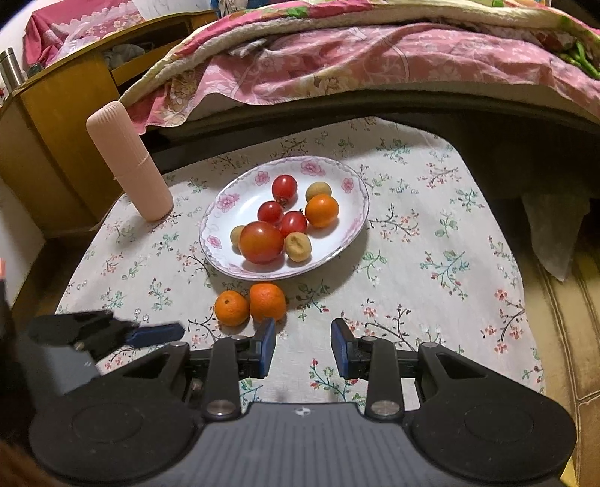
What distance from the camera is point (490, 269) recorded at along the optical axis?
0.218 metres

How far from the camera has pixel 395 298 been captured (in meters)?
0.235

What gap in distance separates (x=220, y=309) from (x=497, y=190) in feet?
1.679

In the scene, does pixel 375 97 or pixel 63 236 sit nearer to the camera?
pixel 375 97

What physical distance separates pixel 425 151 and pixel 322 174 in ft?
0.514

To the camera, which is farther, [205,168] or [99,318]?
[205,168]

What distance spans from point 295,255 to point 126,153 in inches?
10.32

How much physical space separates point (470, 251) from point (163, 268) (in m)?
0.346

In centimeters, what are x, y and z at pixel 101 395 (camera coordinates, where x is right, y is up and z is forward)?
(-5.0, -3.4, 5.0)

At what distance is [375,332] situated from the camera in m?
0.221

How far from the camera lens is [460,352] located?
0.623 ft

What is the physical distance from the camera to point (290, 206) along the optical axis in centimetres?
32.7

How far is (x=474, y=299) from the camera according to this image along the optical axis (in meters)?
0.211

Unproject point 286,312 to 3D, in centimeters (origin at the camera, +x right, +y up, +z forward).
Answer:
(-1.4, -4.6, 23.9)

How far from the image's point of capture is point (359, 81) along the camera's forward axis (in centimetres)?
31.9

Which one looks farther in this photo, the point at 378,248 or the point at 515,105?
the point at 515,105

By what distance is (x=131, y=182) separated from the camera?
0.325 meters

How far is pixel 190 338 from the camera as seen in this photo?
25.4 centimetres

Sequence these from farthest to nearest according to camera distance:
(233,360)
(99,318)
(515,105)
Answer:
1. (515,105)
2. (99,318)
3. (233,360)

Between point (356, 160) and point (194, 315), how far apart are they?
28.4cm

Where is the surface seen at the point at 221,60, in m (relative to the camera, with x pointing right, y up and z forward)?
(-0.120, 0.293, 0.326)

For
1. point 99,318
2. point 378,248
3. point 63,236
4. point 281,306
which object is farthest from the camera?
point 63,236

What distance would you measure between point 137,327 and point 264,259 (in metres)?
0.130
